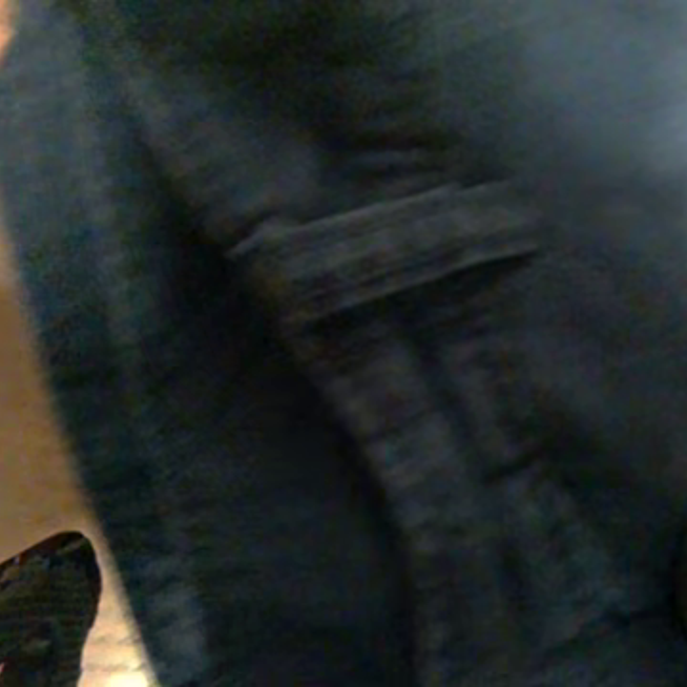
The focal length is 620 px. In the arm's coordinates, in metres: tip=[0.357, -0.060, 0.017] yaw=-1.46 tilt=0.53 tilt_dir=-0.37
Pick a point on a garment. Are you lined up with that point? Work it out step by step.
Garment: at (420, 394)
Where the gripper would land: (353, 522)
Error right in the picture ≈ 0.014 m
Error up in the picture ≈ 0.025 m
Picture right, in the arm's axes = (cos(yaw), sin(yaw)) = (cos(-1.46), sin(-1.46)) = (0.111, -0.994)
Picture up, in the arm's axes = (-sin(yaw), cos(yaw)) = (0.994, 0.111)
Move = error right × picture right + error up × picture up = 0.014 × (0.111, -0.994) + 0.025 × (0.994, 0.111) = (0.026, -0.011) m
Target = tip + move = (0.357, -0.060) + (0.026, -0.011) = (0.383, -0.071) m
Length of the move = √(0.026² + (-0.011)²) = 0.028 m
Lined up (within 0.02 m)? 0.028 ≥ 0.02, so no
